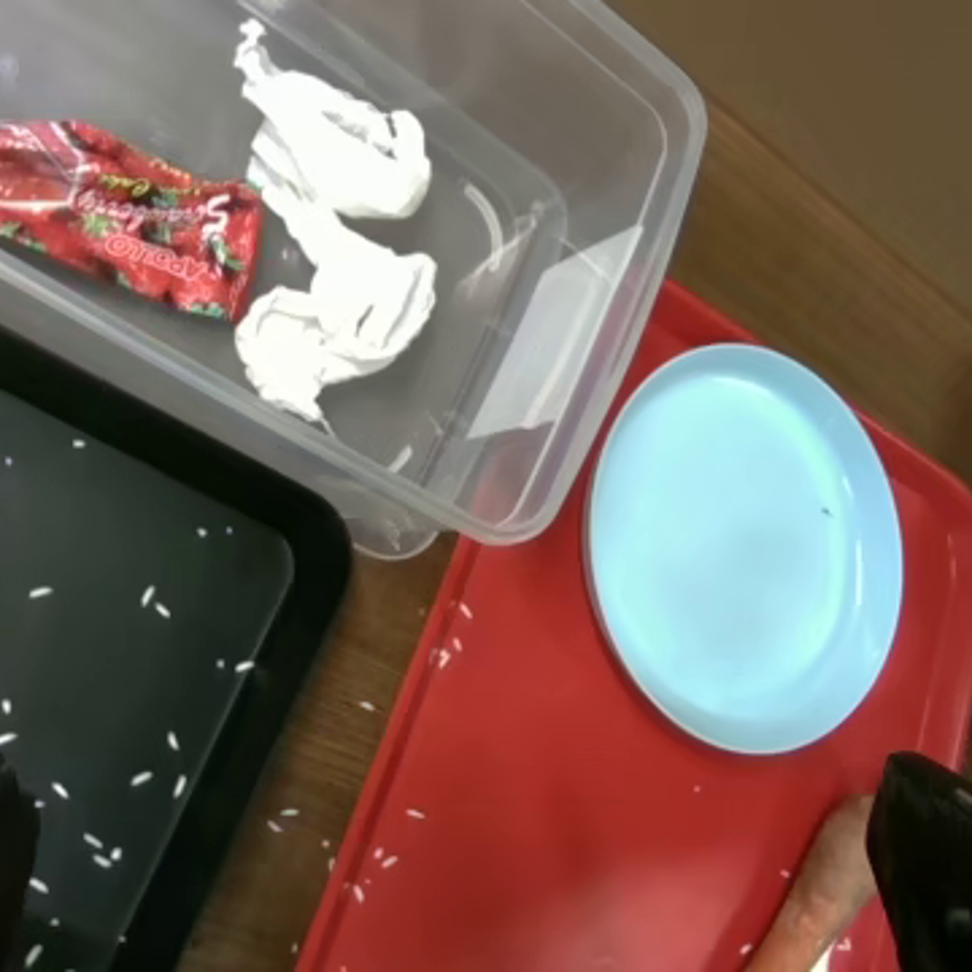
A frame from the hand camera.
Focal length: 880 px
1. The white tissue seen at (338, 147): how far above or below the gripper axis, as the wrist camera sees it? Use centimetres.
up by 4.4 cm
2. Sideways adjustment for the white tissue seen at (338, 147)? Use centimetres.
left by 4.1 cm
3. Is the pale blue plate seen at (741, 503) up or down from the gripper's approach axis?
down
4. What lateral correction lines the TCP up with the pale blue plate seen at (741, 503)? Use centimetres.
right by 13.8 cm
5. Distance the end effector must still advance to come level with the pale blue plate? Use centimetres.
30.2 cm
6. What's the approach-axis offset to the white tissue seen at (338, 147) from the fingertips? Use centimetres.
27.1 cm
